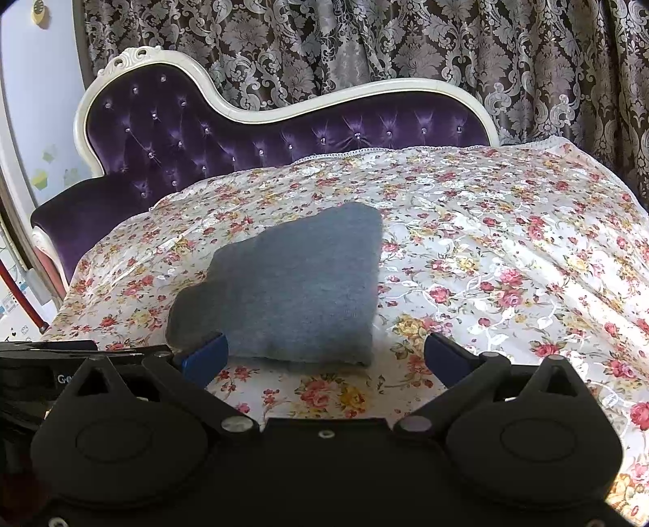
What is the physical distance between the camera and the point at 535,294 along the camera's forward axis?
240 millimetres

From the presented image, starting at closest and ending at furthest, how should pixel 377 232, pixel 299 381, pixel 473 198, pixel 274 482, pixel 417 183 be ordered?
1. pixel 274 482
2. pixel 299 381
3. pixel 377 232
4. pixel 473 198
5. pixel 417 183

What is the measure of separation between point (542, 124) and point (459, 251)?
2.173ft

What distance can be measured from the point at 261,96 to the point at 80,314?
737 millimetres

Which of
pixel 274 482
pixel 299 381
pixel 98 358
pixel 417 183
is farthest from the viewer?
pixel 417 183

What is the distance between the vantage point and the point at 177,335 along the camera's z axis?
23.0 cm

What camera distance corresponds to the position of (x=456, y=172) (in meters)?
0.541

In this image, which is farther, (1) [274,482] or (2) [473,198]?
(2) [473,198]

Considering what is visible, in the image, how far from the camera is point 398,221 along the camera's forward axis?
40.7 centimetres

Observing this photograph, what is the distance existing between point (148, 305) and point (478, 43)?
962 millimetres

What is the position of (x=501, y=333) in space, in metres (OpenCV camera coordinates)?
(0.148, 0.057, 0.226)

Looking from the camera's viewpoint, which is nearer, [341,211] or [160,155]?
[341,211]

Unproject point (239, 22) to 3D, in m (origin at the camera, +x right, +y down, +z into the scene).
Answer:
(-0.255, -0.703, 0.632)

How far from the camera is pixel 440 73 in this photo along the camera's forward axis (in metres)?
0.658

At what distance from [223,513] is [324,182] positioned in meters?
0.612

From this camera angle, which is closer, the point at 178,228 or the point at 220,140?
the point at 178,228

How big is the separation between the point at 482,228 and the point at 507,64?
0.579 metres

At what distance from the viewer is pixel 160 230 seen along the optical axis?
575 mm

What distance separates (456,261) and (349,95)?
1.999 feet

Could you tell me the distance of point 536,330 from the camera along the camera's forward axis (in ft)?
0.691

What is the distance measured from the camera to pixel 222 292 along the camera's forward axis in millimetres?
269

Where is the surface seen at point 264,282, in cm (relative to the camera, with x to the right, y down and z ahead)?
(-5.8, 1.5, 27.6)

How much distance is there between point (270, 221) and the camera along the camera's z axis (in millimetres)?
495
